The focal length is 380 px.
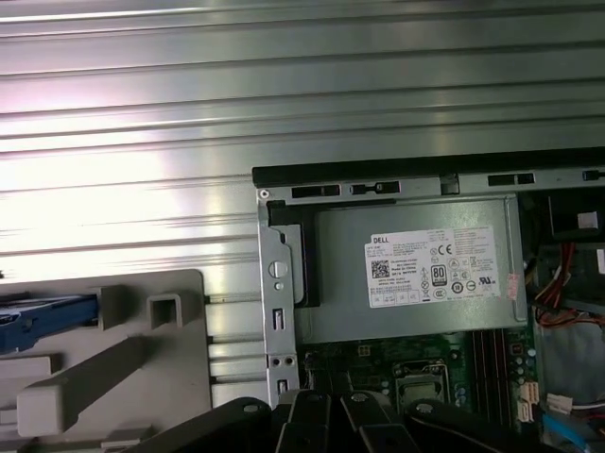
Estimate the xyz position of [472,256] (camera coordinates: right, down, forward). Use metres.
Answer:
(0.099, 0.015, 0.218)

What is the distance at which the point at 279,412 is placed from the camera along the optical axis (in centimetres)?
11.4

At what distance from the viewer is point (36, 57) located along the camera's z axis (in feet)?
1.240

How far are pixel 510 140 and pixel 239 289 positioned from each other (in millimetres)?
316

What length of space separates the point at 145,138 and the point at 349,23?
9.49 inches

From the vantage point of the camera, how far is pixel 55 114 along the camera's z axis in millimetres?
376

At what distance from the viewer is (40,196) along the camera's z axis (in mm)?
372

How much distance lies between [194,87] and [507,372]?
1.361ft

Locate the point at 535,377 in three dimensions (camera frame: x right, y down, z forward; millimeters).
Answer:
(224, 140, 355)

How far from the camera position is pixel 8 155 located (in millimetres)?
373

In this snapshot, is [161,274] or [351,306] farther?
[161,274]

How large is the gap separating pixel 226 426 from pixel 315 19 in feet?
1.299

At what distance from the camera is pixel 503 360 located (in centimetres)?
35.0

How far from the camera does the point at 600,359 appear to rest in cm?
37.0

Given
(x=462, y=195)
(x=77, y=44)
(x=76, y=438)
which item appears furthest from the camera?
(x=77, y=44)

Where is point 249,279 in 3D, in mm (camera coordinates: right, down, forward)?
(-53, 48, 371)

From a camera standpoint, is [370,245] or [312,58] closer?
[370,245]

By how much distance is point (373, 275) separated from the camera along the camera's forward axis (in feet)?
0.710

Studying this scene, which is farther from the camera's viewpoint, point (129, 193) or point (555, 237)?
point (129, 193)

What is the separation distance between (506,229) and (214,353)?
282 mm

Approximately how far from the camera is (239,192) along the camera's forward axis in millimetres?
375

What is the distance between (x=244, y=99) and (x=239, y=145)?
48mm

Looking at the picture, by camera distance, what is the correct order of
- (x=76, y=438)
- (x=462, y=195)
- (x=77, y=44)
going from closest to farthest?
(x=462, y=195) < (x=76, y=438) < (x=77, y=44)
